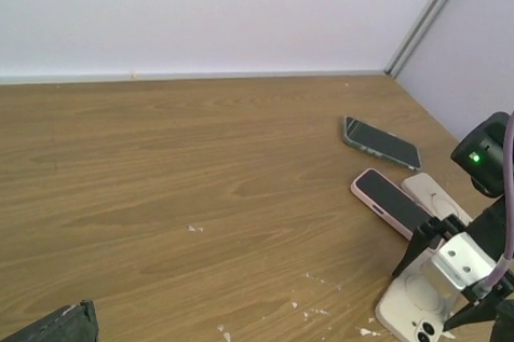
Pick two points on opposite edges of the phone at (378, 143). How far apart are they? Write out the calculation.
Real span ~ 14.7 cm
Endpoints: (344, 128), (419, 161)
Apparent span = sqrt((419 - 344)**2 + (161 - 128)**2) = 82 px
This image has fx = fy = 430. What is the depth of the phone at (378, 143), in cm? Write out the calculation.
Depth = focal length * real span / apparent span = 430 * 14.7 / 82 = 77.1 cm
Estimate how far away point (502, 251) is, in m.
0.428
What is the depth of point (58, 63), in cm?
54.8
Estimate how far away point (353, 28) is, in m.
0.842
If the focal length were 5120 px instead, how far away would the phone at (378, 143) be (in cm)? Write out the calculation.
Depth = focal length * real span / apparent span = 5120 * 14.7 / 82 = 917.9 cm
